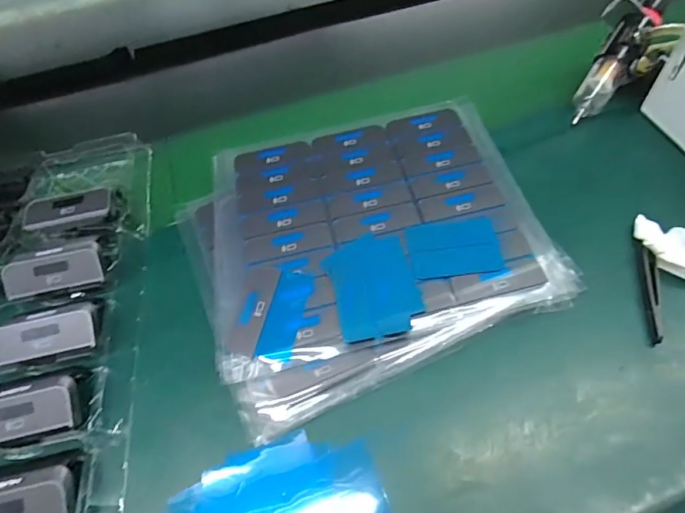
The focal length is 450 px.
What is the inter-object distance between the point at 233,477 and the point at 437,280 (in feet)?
0.64

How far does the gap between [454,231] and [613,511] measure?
0.699ft

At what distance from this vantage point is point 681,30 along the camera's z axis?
377 mm

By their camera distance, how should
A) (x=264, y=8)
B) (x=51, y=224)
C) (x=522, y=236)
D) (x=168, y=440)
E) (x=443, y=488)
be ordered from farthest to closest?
(x=264, y=8)
(x=51, y=224)
(x=522, y=236)
(x=168, y=440)
(x=443, y=488)

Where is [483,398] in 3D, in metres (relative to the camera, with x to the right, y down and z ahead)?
(0.101, 0.102, 0.311)

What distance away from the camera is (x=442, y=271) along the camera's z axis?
34.0 cm

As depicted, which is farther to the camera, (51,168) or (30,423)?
(51,168)

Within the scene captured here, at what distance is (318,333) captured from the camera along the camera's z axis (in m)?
0.33

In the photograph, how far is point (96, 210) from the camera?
407 millimetres

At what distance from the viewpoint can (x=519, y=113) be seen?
18.64 inches

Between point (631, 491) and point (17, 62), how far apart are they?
0.94 meters

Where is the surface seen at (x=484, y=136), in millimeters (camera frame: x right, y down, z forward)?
(138, -116, 422)

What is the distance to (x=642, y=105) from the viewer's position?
44.0 cm

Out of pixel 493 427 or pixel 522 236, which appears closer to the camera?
pixel 493 427

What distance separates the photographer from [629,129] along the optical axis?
436 millimetres

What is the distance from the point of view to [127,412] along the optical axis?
1.081 ft

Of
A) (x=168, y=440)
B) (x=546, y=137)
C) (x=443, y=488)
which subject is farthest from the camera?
(x=546, y=137)

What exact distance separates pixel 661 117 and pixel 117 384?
543 millimetres

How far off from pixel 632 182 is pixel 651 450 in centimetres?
23.5

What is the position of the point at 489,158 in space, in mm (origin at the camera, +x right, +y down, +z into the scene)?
(137, -91, 404)

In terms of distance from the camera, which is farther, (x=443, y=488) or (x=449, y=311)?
(x=449, y=311)

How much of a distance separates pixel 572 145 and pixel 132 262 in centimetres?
43.1

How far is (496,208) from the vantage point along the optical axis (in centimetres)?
37.0
